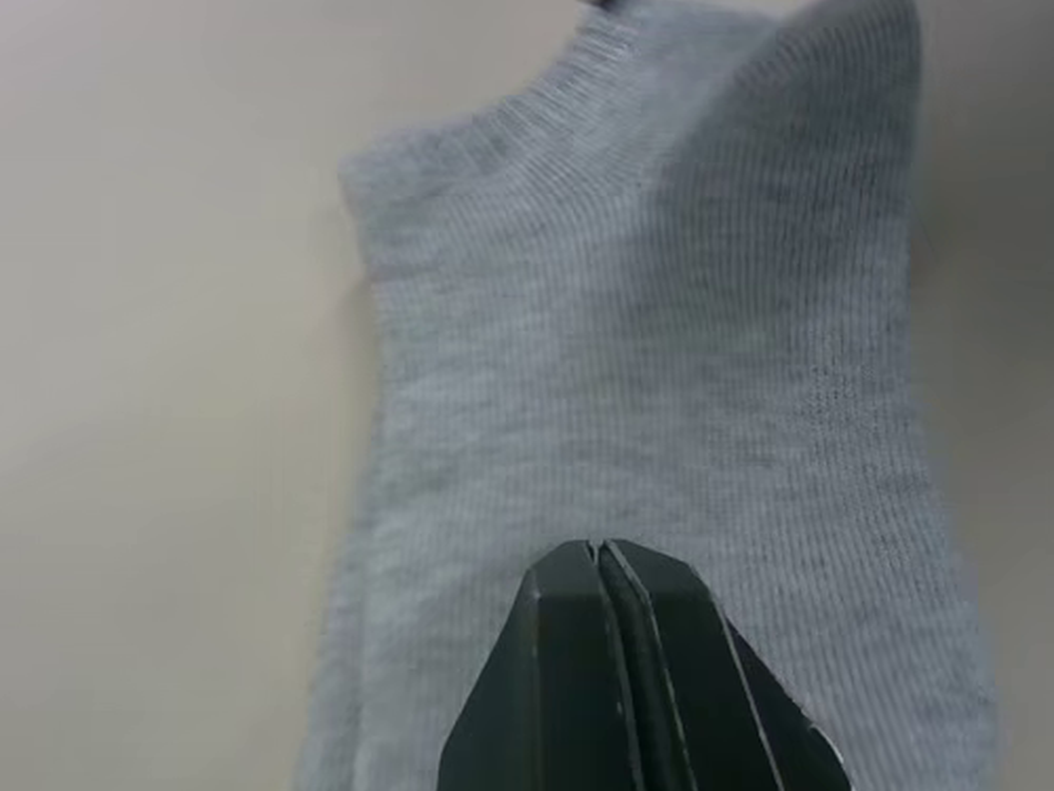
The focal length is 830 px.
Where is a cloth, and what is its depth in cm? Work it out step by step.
Location: (639, 266)
Opposite edges: (358, 520), (923, 457)
Size in the image = sqrt((923 - 358)^2 + (520 - 457)^2) = 569 px
Real size: about 7.2 cm
Distance from the camera = focal length * real size / size in the image = 830 * 7.2 / 569 = 10.5 cm
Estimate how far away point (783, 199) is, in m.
0.110
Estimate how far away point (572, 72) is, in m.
0.130
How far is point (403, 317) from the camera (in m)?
0.118
